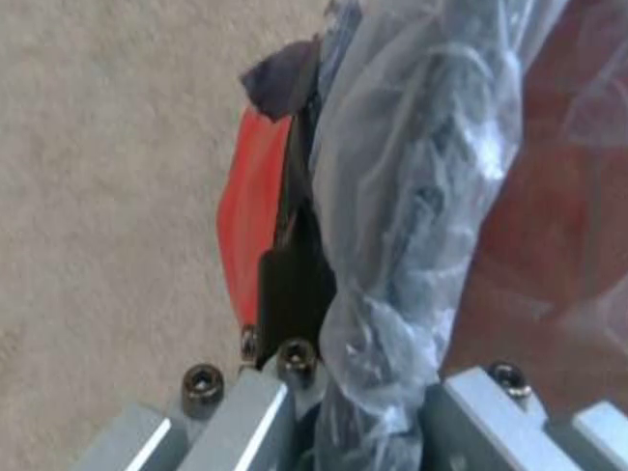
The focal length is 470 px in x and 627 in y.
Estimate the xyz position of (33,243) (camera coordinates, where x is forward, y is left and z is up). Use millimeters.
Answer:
(386, 243, -5)

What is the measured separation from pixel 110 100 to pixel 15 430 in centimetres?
23.3

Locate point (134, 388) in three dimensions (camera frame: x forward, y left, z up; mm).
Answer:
(412, 162, -103)

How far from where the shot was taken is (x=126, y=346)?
41.3cm

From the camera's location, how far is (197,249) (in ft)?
1.49

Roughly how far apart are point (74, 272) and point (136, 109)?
0.13m

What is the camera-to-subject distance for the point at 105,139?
1.395 feet

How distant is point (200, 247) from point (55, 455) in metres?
0.19

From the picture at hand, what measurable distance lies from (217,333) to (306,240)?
35.1 centimetres

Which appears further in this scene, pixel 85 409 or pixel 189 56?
pixel 189 56

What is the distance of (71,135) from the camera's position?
411mm

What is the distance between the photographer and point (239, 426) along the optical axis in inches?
3.16

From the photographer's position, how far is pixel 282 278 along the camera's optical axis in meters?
0.12

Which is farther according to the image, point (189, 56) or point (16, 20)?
point (189, 56)

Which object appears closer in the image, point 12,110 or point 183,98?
point 12,110

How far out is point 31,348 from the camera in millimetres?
376

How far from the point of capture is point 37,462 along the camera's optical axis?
369 millimetres
